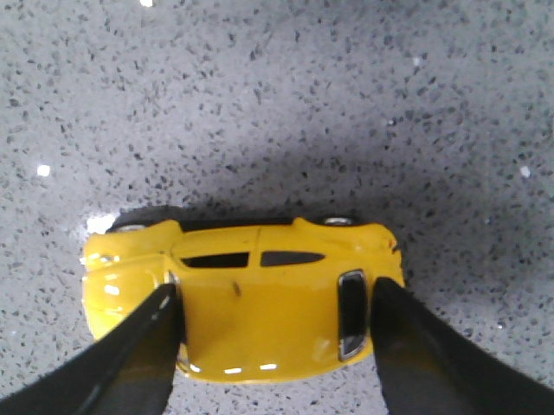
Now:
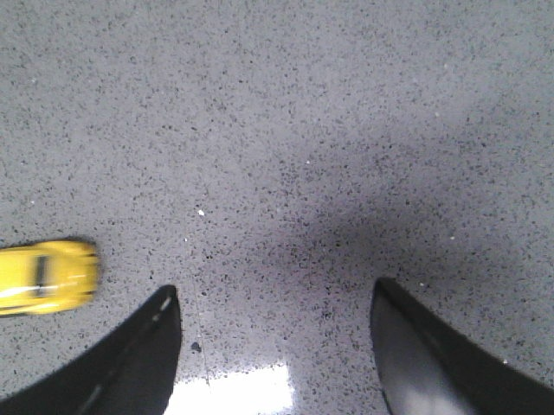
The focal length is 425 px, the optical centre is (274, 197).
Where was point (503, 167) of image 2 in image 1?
out of view
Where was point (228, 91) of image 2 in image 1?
out of view
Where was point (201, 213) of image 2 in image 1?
[531, 171]
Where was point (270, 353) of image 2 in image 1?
out of view
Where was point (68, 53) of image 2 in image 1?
out of view
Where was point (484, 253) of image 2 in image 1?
out of view
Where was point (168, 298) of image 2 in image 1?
on the gripper
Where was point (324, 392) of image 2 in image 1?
out of view
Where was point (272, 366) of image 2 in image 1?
out of view
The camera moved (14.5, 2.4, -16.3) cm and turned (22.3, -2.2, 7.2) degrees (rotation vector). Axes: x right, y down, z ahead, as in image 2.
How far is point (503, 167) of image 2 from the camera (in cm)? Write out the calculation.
Match in image 1: out of view, so can't triangulate
Depth ≈ 29.3 cm
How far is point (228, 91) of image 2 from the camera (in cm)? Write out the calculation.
Match in image 1: out of view, so can't triangulate
Depth ≈ 31.8 cm
